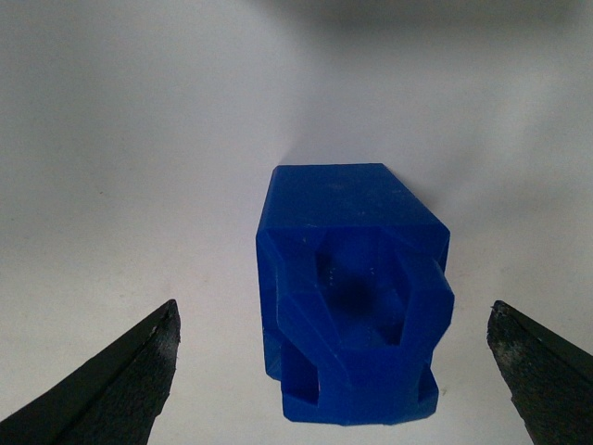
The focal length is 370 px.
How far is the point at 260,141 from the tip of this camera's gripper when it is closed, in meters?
0.07

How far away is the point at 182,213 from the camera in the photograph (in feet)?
0.51

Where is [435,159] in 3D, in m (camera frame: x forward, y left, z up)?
(0.149, -0.056, 0.027)

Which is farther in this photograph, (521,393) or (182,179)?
(182,179)

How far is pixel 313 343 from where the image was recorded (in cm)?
6.9

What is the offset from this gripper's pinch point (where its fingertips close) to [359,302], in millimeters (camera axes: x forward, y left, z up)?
(-15, -7, 5)

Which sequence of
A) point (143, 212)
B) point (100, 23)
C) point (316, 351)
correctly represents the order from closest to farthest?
point (316, 351) → point (100, 23) → point (143, 212)

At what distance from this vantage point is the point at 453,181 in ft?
0.50

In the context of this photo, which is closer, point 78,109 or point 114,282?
point 78,109

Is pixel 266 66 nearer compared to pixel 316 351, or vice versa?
pixel 316 351

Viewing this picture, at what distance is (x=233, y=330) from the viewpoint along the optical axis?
0.579ft

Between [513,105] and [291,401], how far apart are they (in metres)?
0.14

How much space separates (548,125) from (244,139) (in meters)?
0.12

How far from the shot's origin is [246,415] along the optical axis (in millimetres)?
197

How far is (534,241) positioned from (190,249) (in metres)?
0.15

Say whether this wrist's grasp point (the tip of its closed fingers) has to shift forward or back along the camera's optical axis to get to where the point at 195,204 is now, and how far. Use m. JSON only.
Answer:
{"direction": "forward", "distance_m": 0.052}

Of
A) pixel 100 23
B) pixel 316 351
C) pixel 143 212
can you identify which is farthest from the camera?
pixel 143 212

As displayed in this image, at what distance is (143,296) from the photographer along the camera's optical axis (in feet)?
0.55

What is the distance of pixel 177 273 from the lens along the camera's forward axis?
0.16 m

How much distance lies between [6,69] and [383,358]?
0.16 metres

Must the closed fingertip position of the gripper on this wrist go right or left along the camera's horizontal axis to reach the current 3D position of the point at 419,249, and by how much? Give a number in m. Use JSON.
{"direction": "right", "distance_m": 0.020}

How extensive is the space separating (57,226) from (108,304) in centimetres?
4.1

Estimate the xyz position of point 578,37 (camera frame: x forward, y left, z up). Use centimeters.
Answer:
(13.4, -10.3, 6.9)

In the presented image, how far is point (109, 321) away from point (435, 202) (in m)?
0.16

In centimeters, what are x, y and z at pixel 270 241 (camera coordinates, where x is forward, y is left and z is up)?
(8.5, 0.6, -0.3)

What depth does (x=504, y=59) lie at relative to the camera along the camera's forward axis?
136 mm

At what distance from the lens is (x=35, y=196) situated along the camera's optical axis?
14.9cm
